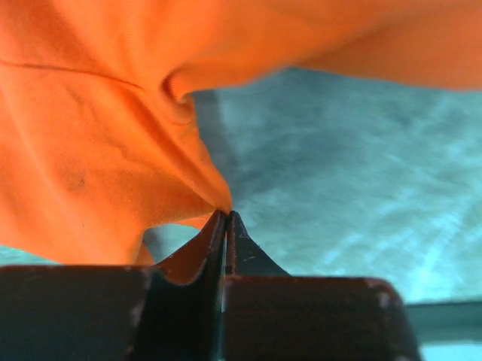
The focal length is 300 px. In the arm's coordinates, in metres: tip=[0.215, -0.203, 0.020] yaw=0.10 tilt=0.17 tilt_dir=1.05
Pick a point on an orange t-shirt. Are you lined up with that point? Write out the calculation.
Orange t-shirt: at (106, 162)
Going straight down, the gripper lands at: (226, 199)
Error right in the image: about -0.053 m
Error up in the image: about 0.031 m
Image right, in the arm's axes = (cos(yaw), sin(yaw)) = (cos(0.10), sin(0.10)) = (0.995, 0.100)
Image up, in the arm's axes = (-sin(yaw), cos(yaw)) = (-0.100, 0.995)
Move = error right * image right + error up * image up = -0.053 * (0.995, 0.100) + 0.031 * (-0.100, 0.995) = (-0.056, 0.026) m
Target = tip + move = (0.215, -0.203) + (-0.056, 0.026) = (0.159, -0.177) m
Length of the move = sqrt((-0.056)^2 + 0.026^2) = 0.062 m
Lined up (within 0.02 m)? 0.062 >= 0.02, so no
